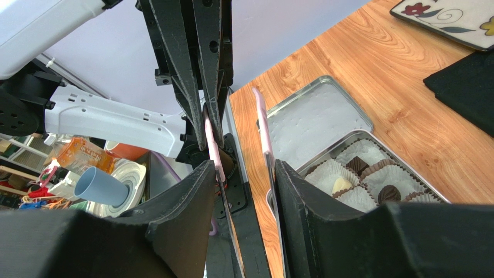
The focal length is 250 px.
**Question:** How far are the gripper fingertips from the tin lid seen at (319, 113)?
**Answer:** 14.7 inches

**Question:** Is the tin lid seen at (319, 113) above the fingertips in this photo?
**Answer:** yes

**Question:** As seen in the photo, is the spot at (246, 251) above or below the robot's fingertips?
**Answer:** below

